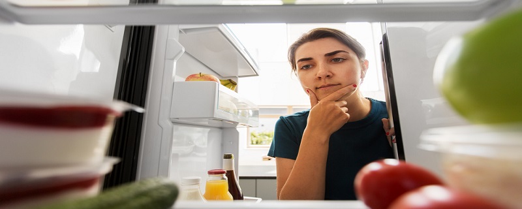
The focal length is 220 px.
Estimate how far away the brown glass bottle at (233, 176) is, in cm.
85.7
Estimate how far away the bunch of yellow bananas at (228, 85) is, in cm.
121.1
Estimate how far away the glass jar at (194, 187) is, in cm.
58.6
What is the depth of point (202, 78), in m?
0.87
